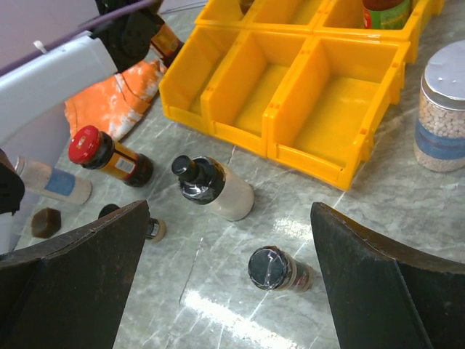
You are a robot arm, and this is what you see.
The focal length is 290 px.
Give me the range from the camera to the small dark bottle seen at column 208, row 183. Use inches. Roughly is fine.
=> 13 in
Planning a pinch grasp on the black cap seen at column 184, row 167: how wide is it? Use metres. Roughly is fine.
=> 0.03 m
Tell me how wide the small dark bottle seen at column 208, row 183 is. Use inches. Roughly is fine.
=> 2 in
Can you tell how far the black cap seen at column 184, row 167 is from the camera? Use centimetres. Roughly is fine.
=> 32 cm
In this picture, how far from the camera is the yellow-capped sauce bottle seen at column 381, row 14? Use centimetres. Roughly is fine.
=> 34 cm
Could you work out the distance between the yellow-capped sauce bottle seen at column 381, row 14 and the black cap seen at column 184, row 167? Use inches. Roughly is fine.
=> 12 in
